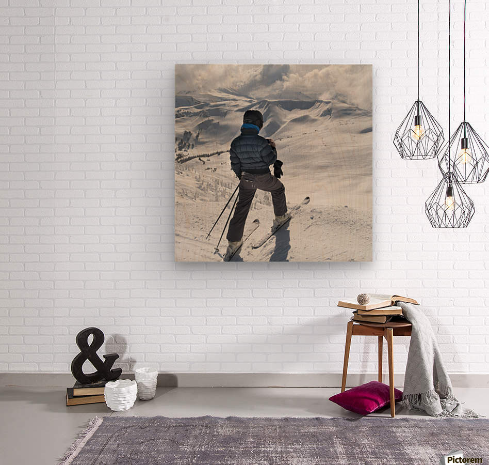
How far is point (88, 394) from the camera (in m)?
3.045
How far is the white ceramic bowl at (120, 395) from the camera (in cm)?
290.8
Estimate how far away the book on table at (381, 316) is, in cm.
297.5
